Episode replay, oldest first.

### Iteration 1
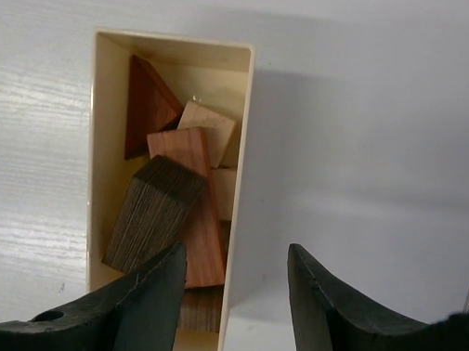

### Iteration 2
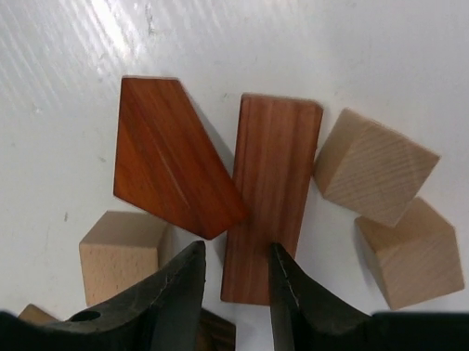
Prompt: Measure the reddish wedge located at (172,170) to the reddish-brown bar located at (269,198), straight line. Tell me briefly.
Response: approx 40 millimeters

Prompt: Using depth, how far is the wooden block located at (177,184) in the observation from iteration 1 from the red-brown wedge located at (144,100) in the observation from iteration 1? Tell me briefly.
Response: About 61 millimeters, straight-line.

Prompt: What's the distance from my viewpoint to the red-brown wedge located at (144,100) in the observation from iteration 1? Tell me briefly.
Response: That's 206 millimeters.

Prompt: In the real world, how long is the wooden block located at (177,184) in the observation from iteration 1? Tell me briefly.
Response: It's 65 millimeters long.

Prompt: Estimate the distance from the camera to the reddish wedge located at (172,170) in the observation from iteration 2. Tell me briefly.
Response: Close to 120 millimeters.

